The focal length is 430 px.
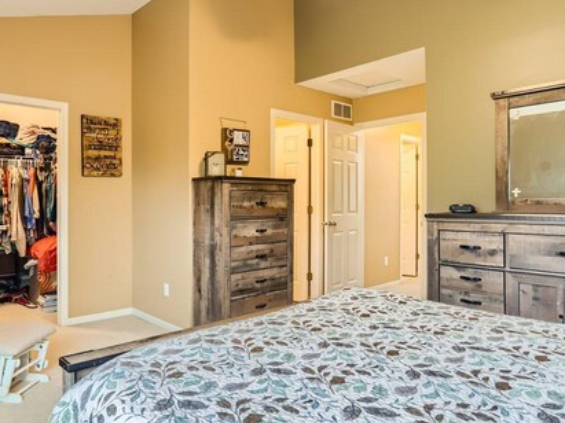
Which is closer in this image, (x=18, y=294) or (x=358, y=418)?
(x=358, y=418)

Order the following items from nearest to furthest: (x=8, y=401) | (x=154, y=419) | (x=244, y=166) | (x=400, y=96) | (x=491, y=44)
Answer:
(x=154, y=419), (x=8, y=401), (x=491, y=44), (x=244, y=166), (x=400, y=96)

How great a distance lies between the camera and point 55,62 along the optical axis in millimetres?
3783

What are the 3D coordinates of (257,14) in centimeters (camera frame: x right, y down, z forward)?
(-26, -197, 425)

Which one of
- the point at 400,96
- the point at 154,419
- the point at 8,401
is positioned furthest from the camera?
the point at 400,96

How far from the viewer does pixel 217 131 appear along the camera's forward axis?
12.9 feet

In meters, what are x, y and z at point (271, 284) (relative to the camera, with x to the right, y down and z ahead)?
(-0.12, 0.67, 3.94)

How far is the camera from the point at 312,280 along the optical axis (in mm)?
5056

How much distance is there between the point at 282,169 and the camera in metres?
5.11

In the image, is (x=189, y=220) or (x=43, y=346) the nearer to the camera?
(x=43, y=346)

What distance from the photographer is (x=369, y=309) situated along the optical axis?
1.81m

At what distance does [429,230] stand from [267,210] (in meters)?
1.36

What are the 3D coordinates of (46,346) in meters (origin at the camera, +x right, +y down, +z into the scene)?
(-1.58, 0.91, 2.69)

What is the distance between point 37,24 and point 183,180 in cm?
200

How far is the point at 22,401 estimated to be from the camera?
2.34 m

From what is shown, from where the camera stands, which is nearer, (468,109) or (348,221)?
(468,109)

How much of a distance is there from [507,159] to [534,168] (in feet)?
0.55

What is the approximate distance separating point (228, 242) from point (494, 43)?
2.48 metres

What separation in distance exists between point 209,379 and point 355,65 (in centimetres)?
368

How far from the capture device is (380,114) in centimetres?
540

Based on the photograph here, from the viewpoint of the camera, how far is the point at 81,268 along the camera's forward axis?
3988 millimetres

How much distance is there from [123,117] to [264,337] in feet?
11.7

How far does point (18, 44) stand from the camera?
3524 mm
